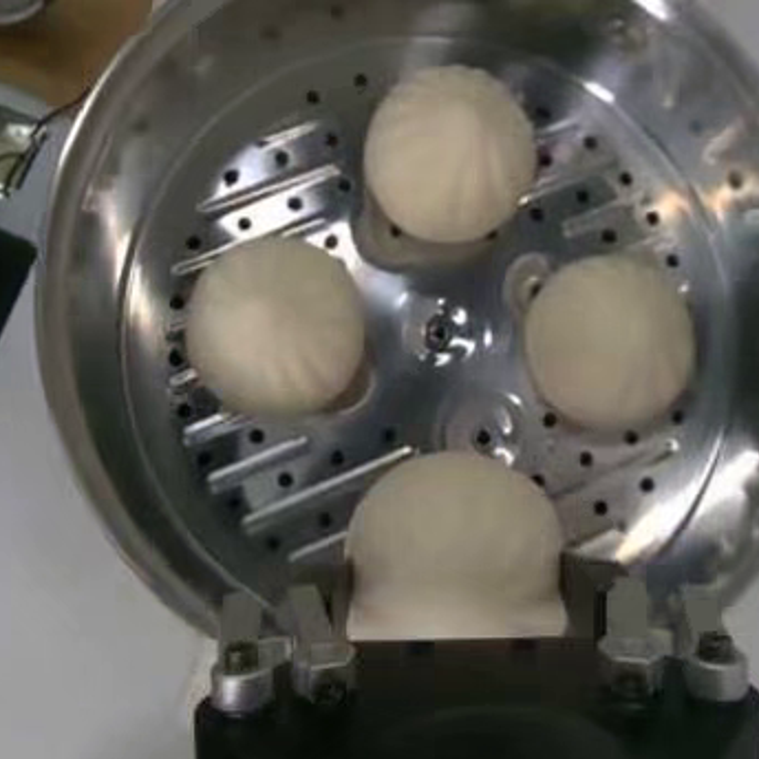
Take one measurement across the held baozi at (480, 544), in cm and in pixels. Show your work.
True size ≈ 7.0 cm
Edges: (347, 544), (561, 544)
Size in pixels = 561 - 347 = 214 px
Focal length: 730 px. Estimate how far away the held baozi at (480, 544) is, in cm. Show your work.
Depth = focal length * true size / size in pixels = 730 * 7.0 / 214 = 23.9 cm
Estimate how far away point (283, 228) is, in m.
0.328
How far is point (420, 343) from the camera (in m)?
0.325
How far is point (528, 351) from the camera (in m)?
0.320
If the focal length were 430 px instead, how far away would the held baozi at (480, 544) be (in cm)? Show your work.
Depth = focal length * true size / size in pixels = 430 * 7.0 / 214 = 14.1 cm
